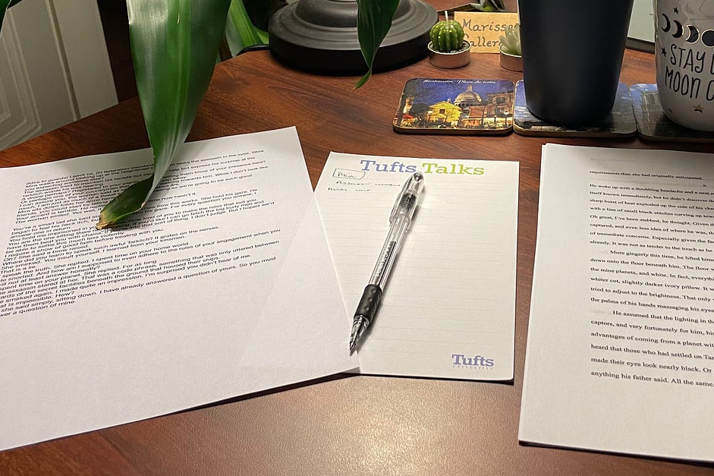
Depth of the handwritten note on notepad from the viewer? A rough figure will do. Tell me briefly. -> It's about 0.60 m away.
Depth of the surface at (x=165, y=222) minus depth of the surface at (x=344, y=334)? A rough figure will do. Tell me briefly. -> It's 0.09 m farther away.
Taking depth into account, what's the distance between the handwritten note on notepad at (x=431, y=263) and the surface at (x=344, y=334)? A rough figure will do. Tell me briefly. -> My estimate is 0.08 m.
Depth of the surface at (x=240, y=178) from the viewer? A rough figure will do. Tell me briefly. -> The surface at (x=240, y=178) sits about 0.68 m away.
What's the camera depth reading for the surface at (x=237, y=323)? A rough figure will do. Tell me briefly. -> Roughly 0.55 m.
